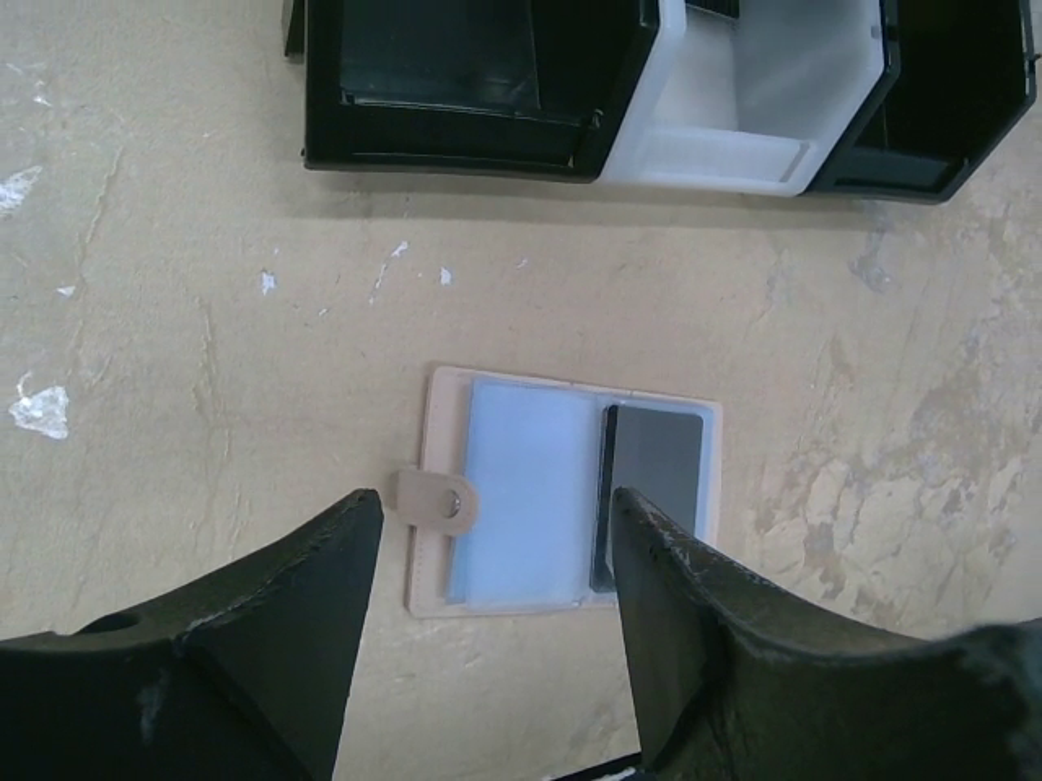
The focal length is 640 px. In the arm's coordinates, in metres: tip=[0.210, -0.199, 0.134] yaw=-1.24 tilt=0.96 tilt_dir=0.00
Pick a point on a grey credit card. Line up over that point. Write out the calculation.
Grey credit card: at (653, 446)
Spot straight below the gripper: (382, 472)
Offset right in the picture ≈ 0.126 m
Offset up in the picture ≈ 0.010 m
Picture right, in the arm's axes = (cos(yaw), sin(yaw)) = (cos(-1.24), sin(-1.24)) = (0.325, -0.946)
Picture up, in the arm's axes = (-sin(yaw), cos(yaw)) = (0.946, 0.325)
Move = offset right * picture right + offset up * picture up = 0.126 * (0.325, -0.946) + 0.010 * (0.946, 0.325) = (0.050, -0.116) m
New position = tip + move = (0.210, -0.199) + (0.050, -0.116) = (0.260, -0.315) m
Distance to move = sqrt(0.050^2 + (-0.116)^2) = 0.126 m
Lined up already (within 0.02 m)? 0.126 >= 0.02, so no
